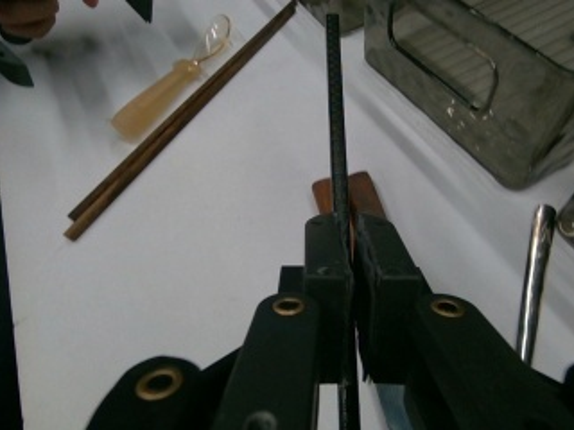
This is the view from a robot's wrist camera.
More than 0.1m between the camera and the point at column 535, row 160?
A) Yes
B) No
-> A
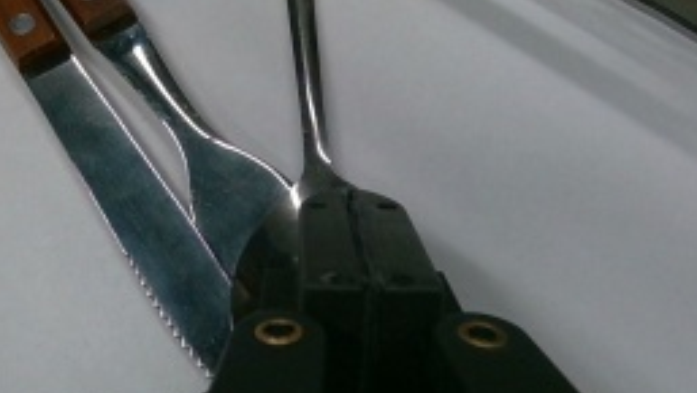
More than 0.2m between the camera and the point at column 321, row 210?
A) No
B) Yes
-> A
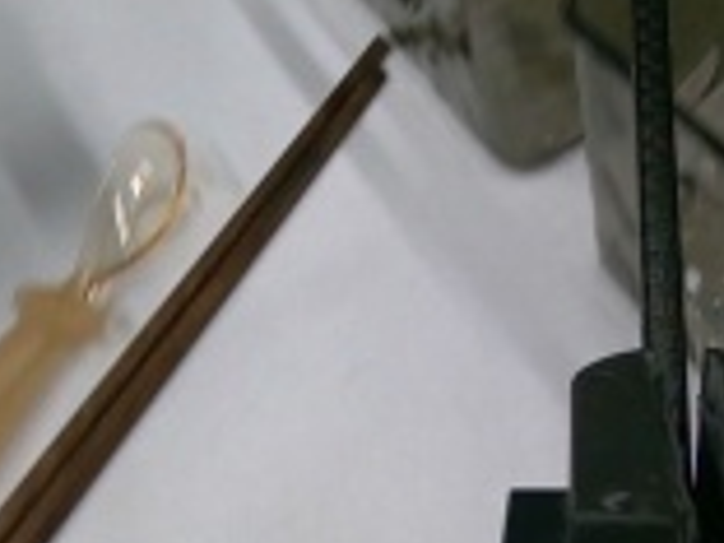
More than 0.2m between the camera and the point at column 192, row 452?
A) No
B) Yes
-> B
